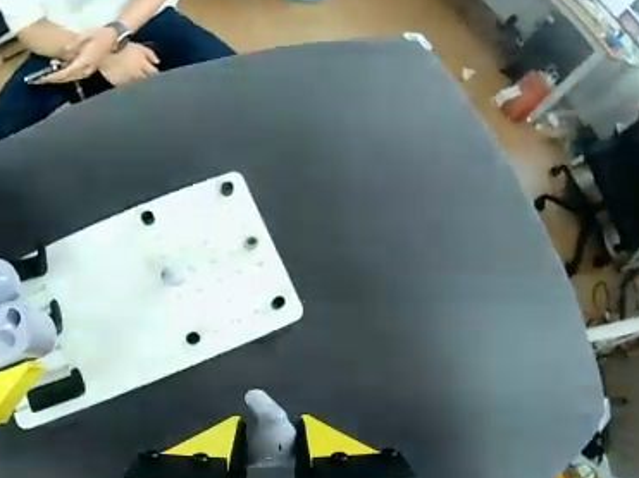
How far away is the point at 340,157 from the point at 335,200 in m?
0.056

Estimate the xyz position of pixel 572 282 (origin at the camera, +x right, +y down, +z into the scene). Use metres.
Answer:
(1.224, 0.158, 1.440)

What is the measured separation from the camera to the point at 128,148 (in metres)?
0.347

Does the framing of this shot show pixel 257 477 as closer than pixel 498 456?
Yes

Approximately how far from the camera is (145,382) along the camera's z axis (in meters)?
0.266

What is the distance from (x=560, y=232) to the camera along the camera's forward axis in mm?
1512

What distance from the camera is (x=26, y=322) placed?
10.6 cm

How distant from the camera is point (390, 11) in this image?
6.106ft

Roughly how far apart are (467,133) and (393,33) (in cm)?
164.3

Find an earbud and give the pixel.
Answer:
[266,415]

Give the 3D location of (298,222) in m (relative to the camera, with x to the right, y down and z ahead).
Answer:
(-0.020, -0.016, 0.358)

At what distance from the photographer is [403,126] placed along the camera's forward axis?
1.454 feet

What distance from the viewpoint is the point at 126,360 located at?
0.879 feet

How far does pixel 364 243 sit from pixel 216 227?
0.146 meters

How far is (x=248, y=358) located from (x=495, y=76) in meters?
2.244

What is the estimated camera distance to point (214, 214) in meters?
0.334

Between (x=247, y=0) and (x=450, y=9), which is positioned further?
(x=450, y=9)

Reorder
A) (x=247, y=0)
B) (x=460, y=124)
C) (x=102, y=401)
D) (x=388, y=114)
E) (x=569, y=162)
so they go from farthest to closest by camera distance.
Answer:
(x=569, y=162)
(x=247, y=0)
(x=460, y=124)
(x=388, y=114)
(x=102, y=401)
